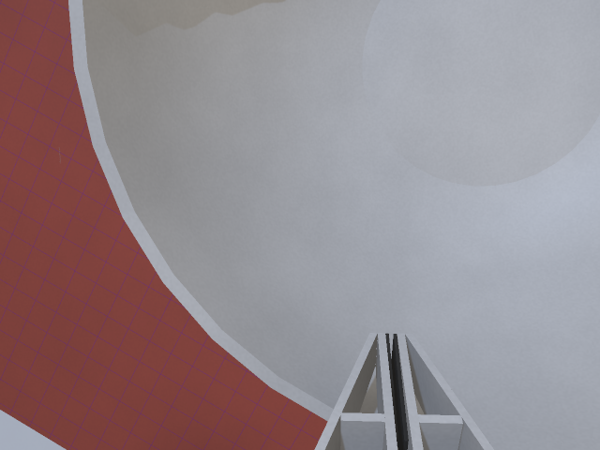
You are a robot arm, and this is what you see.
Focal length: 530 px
Work out which of the point at column 366, row 143 and the point at column 488, row 337 is closer to the camera.
Answer:
The point at column 488, row 337 is the nearer one.
From the camera, how far is the point at column 597, row 173?
Answer:
14.8 cm or so.
The point at column 269, row 262 and the bowl at column 438, row 197: which is further from the camera?
Answer:
Farther: the bowl at column 438, row 197
Checking: how far is the point at column 538, row 202 from my camera right now?
Answer:
Its depth is about 15.3 cm.
From where this photo was taken, how far away is the point at column 477, row 172?
Answer:
The point at column 477, row 172 sits about 15.7 cm away.
How far away from the viewer does the point at column 598, row 211 sit?
Answer:
14.6 cm from the camera.
